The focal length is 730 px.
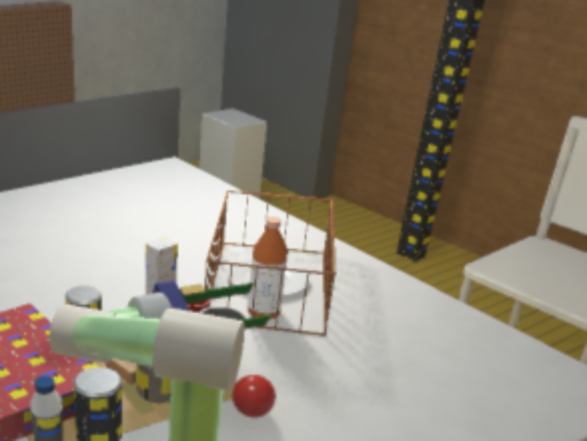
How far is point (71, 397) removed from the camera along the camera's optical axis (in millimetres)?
1109

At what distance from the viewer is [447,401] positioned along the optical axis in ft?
4.28

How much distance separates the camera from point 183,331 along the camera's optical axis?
0.64m

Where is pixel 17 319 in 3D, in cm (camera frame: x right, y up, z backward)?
(-50.4, -17.8, -127.8)

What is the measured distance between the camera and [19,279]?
152.6cm

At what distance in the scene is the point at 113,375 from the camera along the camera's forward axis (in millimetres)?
1068

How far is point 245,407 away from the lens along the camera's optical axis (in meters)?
1.16

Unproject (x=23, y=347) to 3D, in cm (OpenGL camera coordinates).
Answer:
(-46.4, -21.6, -119.8)

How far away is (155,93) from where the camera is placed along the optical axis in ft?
7.26

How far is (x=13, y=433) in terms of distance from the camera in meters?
1.05

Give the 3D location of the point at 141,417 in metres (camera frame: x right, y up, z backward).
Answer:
(-0.245, -0.321, -1.151)

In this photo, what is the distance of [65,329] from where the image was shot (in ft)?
2.85
